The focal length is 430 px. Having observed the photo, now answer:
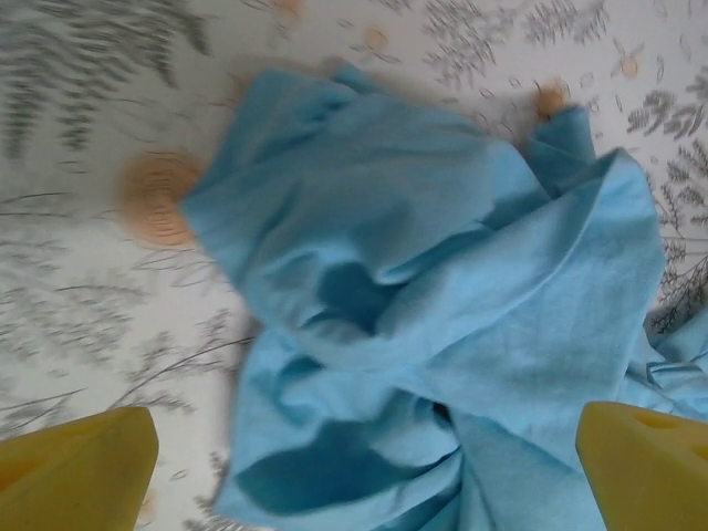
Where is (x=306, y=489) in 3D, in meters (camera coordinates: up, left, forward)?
(-0.093, 0.021, 0.178)

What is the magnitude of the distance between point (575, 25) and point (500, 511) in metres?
0.221

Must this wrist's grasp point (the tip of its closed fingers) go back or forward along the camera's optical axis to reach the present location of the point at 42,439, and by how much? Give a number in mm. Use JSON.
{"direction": "back", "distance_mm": 18}

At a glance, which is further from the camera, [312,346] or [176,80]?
[176,80]

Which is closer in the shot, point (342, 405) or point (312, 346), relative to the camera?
point (312, 346)

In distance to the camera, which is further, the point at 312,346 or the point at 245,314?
the point at 245,314

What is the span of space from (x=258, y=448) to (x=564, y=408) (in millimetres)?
124

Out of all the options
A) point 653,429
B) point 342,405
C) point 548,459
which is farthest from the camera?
point 342,405

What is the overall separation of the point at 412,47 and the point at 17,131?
16.5 centimetres

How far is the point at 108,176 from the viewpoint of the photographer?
6.77 inches

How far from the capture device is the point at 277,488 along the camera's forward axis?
0.178m

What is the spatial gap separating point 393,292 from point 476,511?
0.092m

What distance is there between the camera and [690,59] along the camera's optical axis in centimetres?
22.2

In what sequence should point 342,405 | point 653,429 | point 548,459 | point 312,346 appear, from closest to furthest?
point 653,429, point 312,346, point 548,459, point 342,405

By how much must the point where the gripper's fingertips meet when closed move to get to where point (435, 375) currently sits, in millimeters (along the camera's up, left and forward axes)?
(-8, -28, 72)

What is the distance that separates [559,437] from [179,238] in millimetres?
170

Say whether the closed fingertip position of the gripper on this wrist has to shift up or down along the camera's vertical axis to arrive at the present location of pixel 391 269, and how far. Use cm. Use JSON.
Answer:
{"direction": "up", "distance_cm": 3.3}

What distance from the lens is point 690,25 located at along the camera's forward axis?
0.723ft

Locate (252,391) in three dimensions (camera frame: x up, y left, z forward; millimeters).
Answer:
(-52, 44, 178)

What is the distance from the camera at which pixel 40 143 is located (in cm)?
16.6

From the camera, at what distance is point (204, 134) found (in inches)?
7.00

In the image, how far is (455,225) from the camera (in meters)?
0.149

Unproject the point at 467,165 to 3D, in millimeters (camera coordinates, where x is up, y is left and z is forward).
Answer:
(35, -38, 149)

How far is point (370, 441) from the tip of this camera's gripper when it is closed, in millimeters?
97

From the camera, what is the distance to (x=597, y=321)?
6.30 inches

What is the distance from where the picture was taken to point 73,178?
0.556 feet

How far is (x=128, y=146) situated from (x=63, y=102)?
28 millimetres
